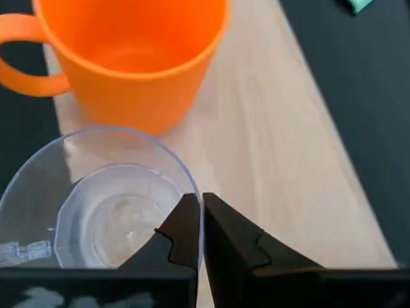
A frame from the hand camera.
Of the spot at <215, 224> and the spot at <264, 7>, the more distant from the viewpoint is the spot at <264, 7>.
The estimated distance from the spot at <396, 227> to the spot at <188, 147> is 209 mm.
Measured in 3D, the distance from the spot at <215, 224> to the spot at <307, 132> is 187 mm.
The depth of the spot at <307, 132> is 248 mm.
